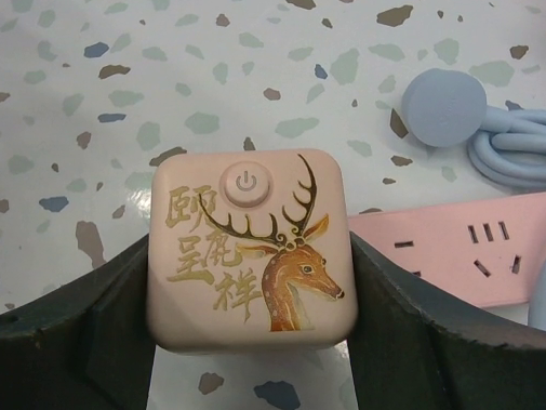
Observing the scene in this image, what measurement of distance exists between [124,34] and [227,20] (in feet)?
0.19

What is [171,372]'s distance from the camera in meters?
0.17

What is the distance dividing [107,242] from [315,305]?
0.12 meters

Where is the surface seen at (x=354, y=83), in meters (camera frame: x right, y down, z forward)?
(0.041, -0.062, 0.219)

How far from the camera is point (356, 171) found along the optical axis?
0.20 meters

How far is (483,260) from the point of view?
172mm

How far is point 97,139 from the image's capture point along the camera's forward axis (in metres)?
0.21

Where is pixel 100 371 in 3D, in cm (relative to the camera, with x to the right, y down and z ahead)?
(-3.5, 3.4, 8.5)

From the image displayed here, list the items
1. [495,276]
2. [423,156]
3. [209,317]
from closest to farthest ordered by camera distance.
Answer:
[209,317] → [495,276] → [423,156]

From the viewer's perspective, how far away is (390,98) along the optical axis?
21.5cm

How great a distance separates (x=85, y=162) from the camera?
0.21 meters

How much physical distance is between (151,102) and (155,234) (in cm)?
12.3

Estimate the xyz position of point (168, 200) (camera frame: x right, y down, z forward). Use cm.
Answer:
(-2.9, -0.1, 11.8)

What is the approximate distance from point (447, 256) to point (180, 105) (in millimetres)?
145

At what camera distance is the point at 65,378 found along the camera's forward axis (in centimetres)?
6.9

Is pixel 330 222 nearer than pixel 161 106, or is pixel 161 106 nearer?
pixel 330 222

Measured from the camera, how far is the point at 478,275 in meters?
0.17

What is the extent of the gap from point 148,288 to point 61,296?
28mm

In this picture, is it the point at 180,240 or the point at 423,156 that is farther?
the point at 423,156

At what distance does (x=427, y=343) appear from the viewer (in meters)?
0.07

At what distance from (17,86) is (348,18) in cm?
18.6

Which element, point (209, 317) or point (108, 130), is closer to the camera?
point (209, 317)

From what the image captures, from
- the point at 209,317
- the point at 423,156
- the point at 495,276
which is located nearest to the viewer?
the point at 209,317
